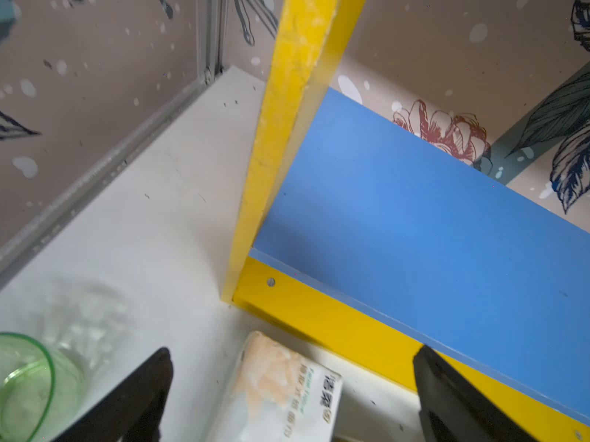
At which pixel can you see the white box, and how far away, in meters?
(282,387), 0.203 meters

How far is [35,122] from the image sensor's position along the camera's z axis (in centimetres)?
25.4

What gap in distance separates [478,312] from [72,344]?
335mm

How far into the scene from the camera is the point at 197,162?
1.125ft

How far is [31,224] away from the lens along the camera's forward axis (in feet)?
0.937

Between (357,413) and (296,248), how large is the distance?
20.5 centimetres

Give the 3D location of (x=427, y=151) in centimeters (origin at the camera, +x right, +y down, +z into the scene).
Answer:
(14.3, -7.1, 26.9)

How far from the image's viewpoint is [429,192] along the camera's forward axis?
23.5cm

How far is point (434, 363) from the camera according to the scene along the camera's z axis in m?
0.084

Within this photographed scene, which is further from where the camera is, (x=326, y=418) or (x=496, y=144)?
(x=496, y=144)

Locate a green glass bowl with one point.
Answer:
(48, 367)

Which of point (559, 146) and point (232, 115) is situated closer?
point (232, 115)

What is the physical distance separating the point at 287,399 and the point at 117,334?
0.540 feet

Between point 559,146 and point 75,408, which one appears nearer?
point 75,408

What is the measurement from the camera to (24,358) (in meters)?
0.204

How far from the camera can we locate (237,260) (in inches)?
6.89

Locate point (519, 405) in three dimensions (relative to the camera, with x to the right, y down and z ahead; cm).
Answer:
(27.5, 21.1, 30.9)

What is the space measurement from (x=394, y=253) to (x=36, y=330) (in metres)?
0.306

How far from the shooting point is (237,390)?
0.194 meters
